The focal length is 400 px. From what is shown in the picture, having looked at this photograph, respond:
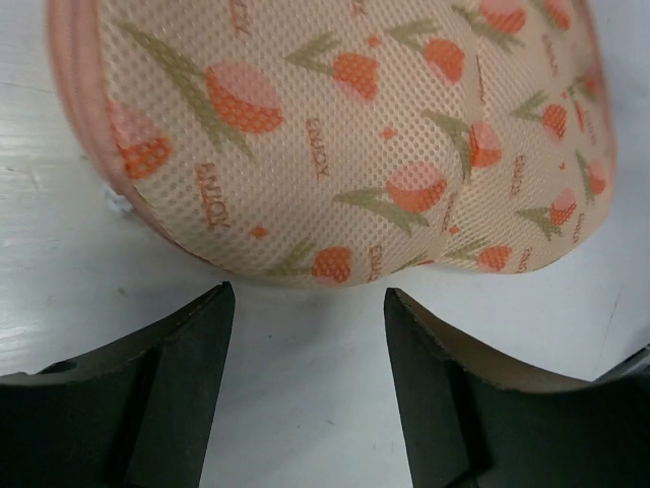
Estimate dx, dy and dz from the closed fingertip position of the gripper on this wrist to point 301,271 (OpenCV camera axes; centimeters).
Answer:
(-0.3, -0.7, 1.4)

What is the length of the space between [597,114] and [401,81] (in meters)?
0.168

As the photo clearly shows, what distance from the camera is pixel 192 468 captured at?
4.20 inches

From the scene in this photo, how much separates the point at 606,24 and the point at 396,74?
33.3 centimetres

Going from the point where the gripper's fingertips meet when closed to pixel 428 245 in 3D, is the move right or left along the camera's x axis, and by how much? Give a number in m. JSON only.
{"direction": "right", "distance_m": 0.058}

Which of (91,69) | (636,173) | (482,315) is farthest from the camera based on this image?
(636,173)

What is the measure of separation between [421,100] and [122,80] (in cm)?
12.1

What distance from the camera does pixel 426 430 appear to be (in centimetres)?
9.3

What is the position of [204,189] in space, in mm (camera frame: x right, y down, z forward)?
(-39, -19, 130)

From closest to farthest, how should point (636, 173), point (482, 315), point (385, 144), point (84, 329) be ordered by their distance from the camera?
1. point (84, 329)
2. point (385, 144)
3. point (482, 315)
4. point (636, 173)

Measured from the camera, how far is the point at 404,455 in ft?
0.812

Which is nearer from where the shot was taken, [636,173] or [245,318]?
[245,318]

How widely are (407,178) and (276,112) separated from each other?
2.63 inches

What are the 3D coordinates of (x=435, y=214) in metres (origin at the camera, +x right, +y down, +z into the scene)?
(0.053, -0.016, 0.189)

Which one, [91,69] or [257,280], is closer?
[91,69]

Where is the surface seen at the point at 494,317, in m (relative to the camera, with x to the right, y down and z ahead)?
(0.126, 0.052, 0.291)

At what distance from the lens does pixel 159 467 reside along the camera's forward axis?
0.086 m

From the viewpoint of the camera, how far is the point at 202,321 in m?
0.114

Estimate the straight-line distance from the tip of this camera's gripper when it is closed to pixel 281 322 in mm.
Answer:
49

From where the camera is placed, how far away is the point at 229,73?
0.434ft

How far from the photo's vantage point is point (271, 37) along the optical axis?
139 millimetres

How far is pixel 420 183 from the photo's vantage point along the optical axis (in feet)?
0.591

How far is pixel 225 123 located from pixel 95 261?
7.1 centimetres

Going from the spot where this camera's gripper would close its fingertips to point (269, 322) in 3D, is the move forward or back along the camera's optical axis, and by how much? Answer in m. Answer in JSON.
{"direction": "forward", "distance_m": 0.039}

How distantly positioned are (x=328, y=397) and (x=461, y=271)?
0.404ft

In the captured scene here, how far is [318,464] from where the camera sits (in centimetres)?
21.0

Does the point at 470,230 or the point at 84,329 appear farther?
the point at 470,230
